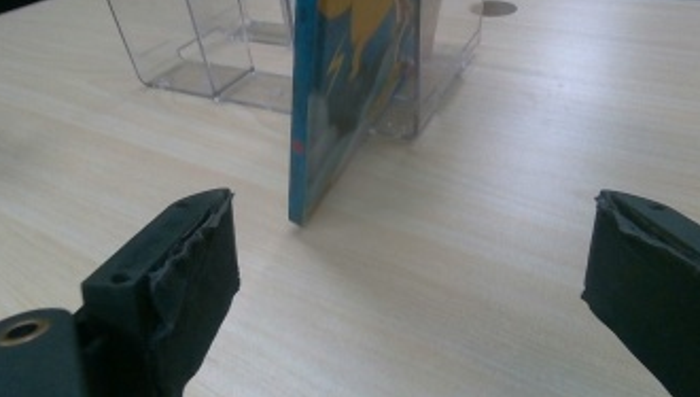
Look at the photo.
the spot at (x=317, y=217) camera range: 246 mm
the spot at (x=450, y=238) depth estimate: 226 mm
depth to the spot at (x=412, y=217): 239 mm
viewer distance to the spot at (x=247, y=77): 367 mm
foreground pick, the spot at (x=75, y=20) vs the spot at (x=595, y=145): The spot at (x=595, y=145)
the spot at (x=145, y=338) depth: 67 mm
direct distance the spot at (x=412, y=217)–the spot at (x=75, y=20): 498 mm
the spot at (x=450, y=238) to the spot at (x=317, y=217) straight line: 70 mm
